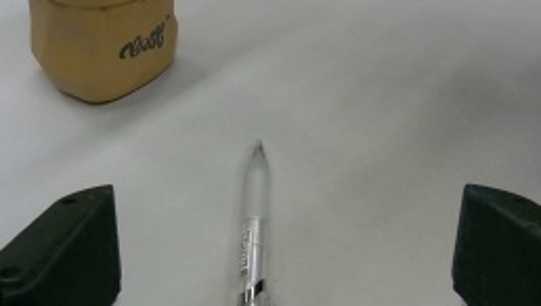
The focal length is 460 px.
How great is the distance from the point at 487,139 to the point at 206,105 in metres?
0.17

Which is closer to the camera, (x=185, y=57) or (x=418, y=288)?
(x=418, y=288)

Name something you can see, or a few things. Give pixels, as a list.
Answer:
- clear pen [254,283]

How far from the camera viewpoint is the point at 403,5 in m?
0.39

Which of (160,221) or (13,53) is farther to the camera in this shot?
(13,53)

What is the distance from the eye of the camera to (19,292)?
0.06 meters

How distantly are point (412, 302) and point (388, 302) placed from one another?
0.01 m

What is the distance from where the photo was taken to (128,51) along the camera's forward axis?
24.3 centimetres

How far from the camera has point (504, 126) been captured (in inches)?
11.78

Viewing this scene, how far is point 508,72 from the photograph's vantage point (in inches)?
13.56

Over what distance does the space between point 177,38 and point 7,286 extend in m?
0.24

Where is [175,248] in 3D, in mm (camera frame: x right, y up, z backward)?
(-44, -44, -204)

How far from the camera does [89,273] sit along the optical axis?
79 millimetres

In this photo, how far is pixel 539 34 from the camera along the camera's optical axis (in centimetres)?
39.1

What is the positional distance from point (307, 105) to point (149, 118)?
3.75 inches

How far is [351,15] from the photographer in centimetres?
36.6

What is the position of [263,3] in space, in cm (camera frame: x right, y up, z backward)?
(-0.6, 11.6, -36.0)
